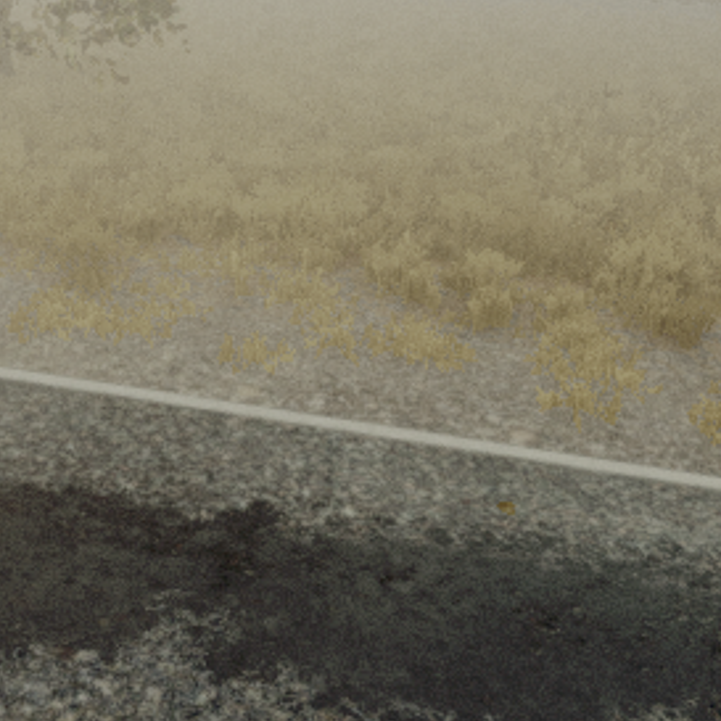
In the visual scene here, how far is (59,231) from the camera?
24.2 feet

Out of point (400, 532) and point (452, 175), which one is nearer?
point (400, 532)

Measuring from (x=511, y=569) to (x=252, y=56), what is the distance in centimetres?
1369

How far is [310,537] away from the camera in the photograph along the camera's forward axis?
4522 mm

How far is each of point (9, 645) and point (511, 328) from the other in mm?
5212

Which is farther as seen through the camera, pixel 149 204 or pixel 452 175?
pixel 452 175

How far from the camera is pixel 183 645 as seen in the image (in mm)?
3703

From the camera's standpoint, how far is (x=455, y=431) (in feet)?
19.6

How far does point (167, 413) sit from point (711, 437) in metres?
3.90

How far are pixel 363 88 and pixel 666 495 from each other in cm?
1160

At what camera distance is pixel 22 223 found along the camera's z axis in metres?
8.68

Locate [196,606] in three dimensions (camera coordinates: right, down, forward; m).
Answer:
(-0.80, 1.20, 3.95)

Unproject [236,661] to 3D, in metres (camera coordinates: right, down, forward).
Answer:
(-0.56, 1.36, 3.65)

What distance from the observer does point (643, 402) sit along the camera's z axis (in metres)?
6.64

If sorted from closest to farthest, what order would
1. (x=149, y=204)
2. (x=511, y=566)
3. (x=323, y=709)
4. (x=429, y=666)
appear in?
(x=323, y=709) → (x=429, y=666) → (x=511, y=566) → (x=149, y=204)

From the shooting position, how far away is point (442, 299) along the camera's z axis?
8101mm

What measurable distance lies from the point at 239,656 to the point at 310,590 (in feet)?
1.87

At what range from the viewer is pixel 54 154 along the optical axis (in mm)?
10936

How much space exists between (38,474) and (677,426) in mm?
4503

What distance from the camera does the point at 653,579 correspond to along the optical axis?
449 cm

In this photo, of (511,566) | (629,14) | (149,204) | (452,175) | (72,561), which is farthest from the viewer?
(629,14)

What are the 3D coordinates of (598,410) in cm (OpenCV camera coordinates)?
(177, 41, 649)

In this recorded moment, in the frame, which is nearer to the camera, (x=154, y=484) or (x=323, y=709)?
(x=323, y=709)
